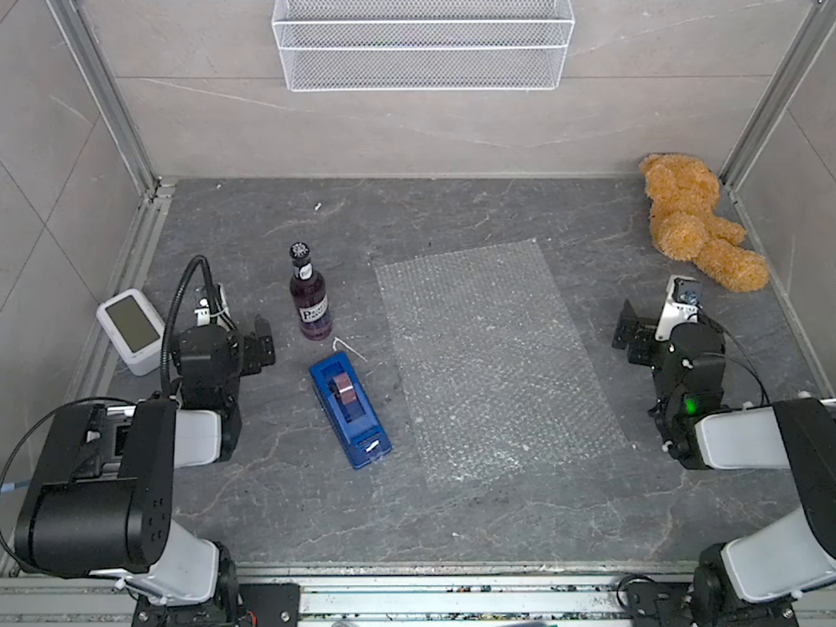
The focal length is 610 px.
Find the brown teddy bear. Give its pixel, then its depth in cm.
(688, 230), 94.9 cm
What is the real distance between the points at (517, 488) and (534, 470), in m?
0.036
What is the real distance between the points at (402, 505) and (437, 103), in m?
0.685
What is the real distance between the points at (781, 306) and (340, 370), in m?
0.800
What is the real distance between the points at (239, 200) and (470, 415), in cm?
61.7
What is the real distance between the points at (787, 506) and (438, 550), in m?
0.484
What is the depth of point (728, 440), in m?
0.643
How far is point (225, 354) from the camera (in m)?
0.757
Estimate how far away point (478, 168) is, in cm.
125.2
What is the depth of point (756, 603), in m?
0.640
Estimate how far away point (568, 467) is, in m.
0.872
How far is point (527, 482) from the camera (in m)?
0.859
